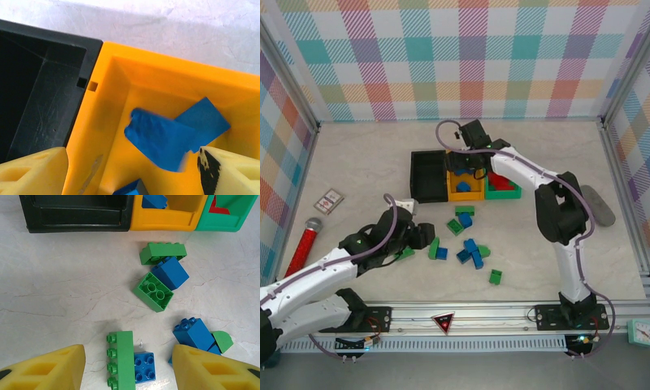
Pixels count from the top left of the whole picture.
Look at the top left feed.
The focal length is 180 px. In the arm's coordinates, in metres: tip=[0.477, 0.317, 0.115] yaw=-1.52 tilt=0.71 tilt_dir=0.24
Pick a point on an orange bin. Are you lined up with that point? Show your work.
Orange bin: pixel (118, 72)
Spot straight below the gripper: (142, 148)
Gap right in the image ≈ -0.017 m
Gap up in the image ≈ 0.061 m
Image right, in the arm's axes = (cos(yaw), sin(yaw)) = (cos(-1.52), sin(-1.52)) = (0.051, -0.999)
Image up, in the arm's axes = (-sin(yaw), cos(yaw)) = (0.999, 0.051)
Move = gap right * image right + gap up * image up = -0.017 * (0.051, -0.999) + 0.061 * (0.999, 0.051) = (0.060, 0.020) m
Target = tip + move = (0.477, 0.317) + (0.060, 0.020) = (0.537, 0.337) m
Length of the move = sqrt(0.060^2 + 0.020^2) = 0.063 m
Lined up (within 0.02 m)? 0.063 >= 0.02, so no
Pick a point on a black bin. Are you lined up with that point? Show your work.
Black bin: pixel (33, 85)
Spot straight below the gripper: (142, 148)
Gap right in the image ≈ -0.140 m
Gap up in the image ≈ 0.073 m
Image right, in the arm's axes = (cos(yaw), sin(yaw)) = (cos(-1.52), sin(-1.52)) = (0.051, -0.999)
Image up, in the arm's axes = (-sin(yaw), cos(yaw)) = (0.999, 0.051)
Move = gap right * image right + gap up * image up = -0.140 * (0.051, -0.999) + 0.073 * (0.999, 0.051) = (0.066, 0.144) m
Target = tip + move = (0.477, 0.317) + (0.066, 0.144) = (0.543, 0.461) m
Length of the move = sqrt(0.066^2 + 0.144^2) = 0.158 m
Lined up (within 0.02 m)? 0.158 >= 0.02, so no
